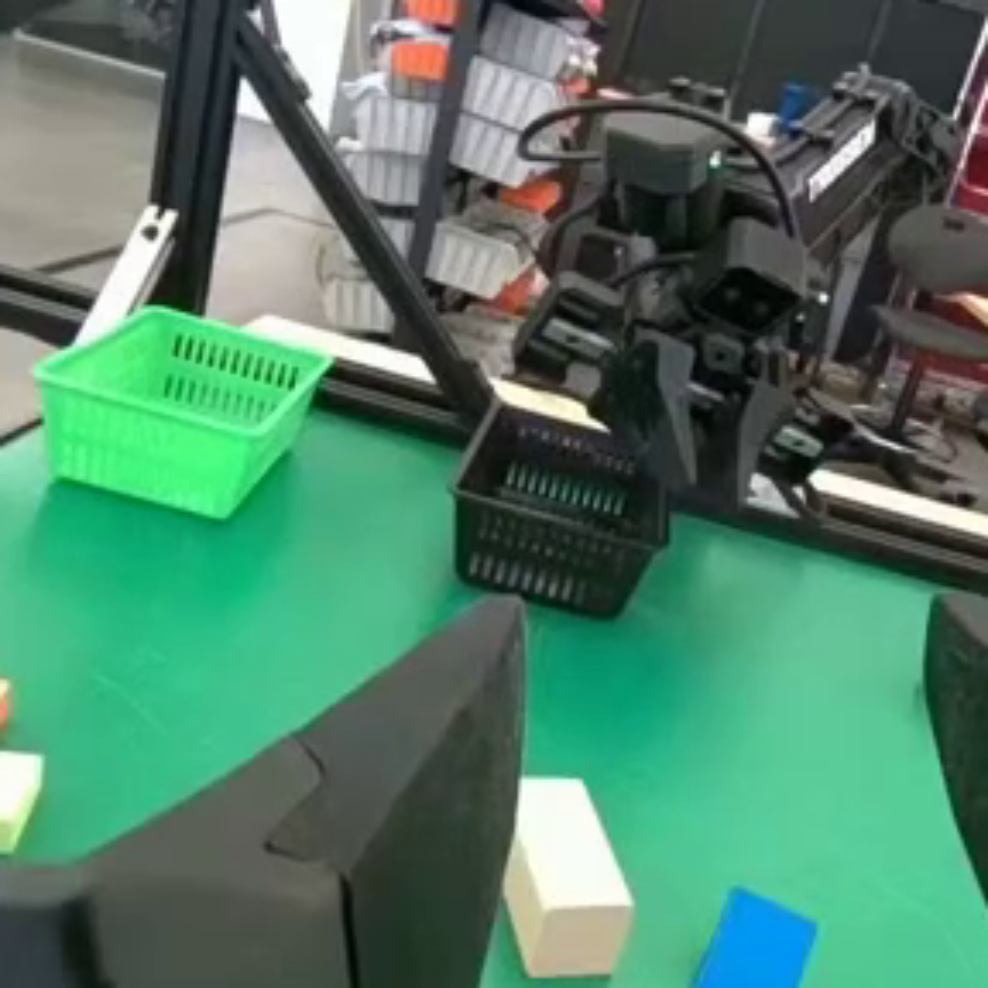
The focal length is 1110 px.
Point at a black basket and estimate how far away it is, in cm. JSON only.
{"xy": [578, 560], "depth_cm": 53.9}
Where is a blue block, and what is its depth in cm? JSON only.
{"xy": [766, 938], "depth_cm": 35.1}
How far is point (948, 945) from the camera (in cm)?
40.1
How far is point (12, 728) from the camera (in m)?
0.372
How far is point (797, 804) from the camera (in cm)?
45.6
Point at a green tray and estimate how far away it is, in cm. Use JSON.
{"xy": [166, 430], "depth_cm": 51.9}
